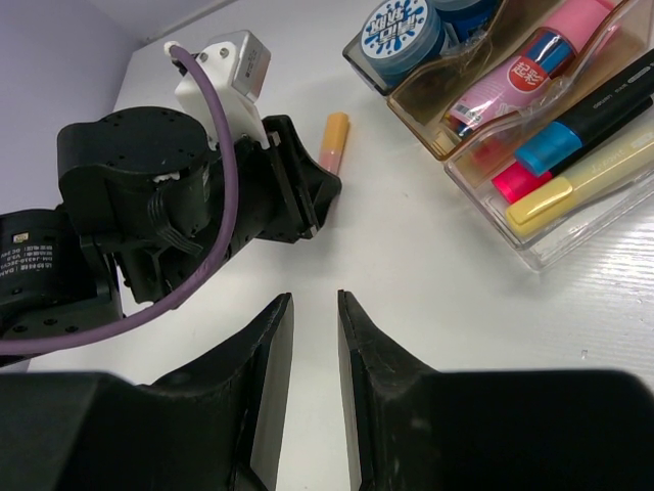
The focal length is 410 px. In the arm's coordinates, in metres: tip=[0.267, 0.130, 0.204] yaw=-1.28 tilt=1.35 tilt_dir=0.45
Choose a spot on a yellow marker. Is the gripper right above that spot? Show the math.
Yellow marker: at (627, 153)
Going straight down, the gripper lands at: (470, 360)
Error right in the picture: about 0.123 m
Error up in the picture: about 0.111 m
Picture right, in the arm's axes = (cos(yaw), sin(yaw)) = (cos(-1.28), sin(-1.28)) = (0.287, -0.958)
Picture up, in the arm's axes = (-sin(yaw), cos(yaw)) = (0.958, 0.287)
Move = error right * picture right + error up * picture up = 0.123 * (0.287, -0.958) + 0.111 * (0.958, 0.287) = (0.142, -0.086) m
Goal = tip + move = (0.267, 0.130) + (0.142, -0.086) = (0.409, 0.044) m
Distance to move = sqrt(0.142^2 + (-0.086)^2) = 0.166 m
Lined up (within 0.02 m)? 0.166 >= 0.02, so no
